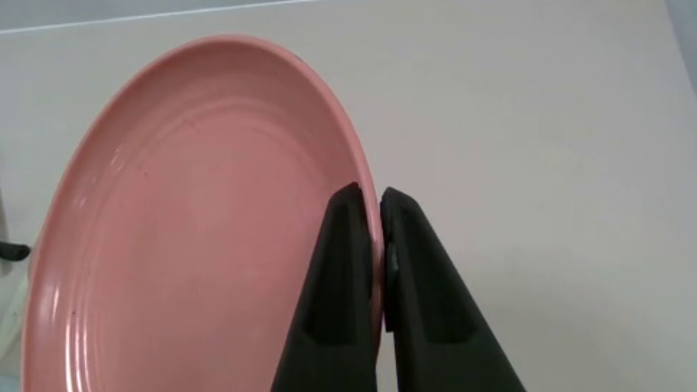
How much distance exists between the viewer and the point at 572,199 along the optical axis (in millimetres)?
357

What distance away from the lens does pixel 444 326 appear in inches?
3.37

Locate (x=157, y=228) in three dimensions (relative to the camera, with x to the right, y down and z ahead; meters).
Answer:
(-0.071, 0.012, 0.170)

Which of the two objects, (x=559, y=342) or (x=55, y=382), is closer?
(x=55, y=382)

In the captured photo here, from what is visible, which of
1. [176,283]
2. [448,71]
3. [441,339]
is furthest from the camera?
[448,71]

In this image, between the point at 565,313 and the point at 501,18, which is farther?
the point at 501,18

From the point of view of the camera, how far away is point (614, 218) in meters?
0.339

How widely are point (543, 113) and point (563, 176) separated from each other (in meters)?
0.080

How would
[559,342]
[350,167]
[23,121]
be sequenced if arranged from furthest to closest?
1. [23,121]
2. [559,342]
3. [350,167]

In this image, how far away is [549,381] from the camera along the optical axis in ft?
0.894

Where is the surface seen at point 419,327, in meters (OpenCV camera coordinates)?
(0.012, 0.023, 0.082)

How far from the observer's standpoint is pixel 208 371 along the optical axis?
0.148 m

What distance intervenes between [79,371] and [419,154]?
319 mm

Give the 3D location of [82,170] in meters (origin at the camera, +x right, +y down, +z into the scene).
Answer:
(-0.102, -0.010, 0.176)

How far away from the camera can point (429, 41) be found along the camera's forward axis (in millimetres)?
548

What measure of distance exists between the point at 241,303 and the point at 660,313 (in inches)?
10.45

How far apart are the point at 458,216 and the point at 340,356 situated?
0.306 meters

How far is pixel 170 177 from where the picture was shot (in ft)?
0.558

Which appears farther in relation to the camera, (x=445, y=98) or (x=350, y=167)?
(x=445, y=98)

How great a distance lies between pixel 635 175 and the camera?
0.360 meters

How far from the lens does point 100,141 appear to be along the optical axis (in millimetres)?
173

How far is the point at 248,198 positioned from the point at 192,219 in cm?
2.6

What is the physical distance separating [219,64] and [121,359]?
0.111 metres
